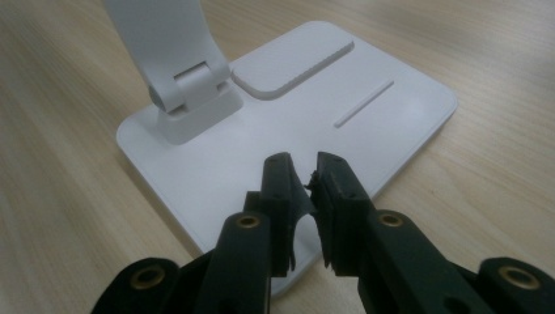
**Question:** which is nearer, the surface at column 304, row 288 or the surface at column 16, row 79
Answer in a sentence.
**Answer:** Between the surface at column 304, row 288 and the surface at column 16, row 79, the lens is nearest to the surface at column 304, row 288.

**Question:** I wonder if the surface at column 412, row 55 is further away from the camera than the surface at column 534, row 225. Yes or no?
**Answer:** yes

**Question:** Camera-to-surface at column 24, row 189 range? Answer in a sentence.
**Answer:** In this image, the depth of the surface at column 24, row 189 is roughly 15.0 cm.

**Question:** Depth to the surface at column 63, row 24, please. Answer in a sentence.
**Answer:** The scene depth at the surface at column 63, row 24 is 25.3 cm.

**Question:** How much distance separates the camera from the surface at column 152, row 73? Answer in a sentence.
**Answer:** The surface at column 152, row 73 appears at a camera distance of 12.5 cm.

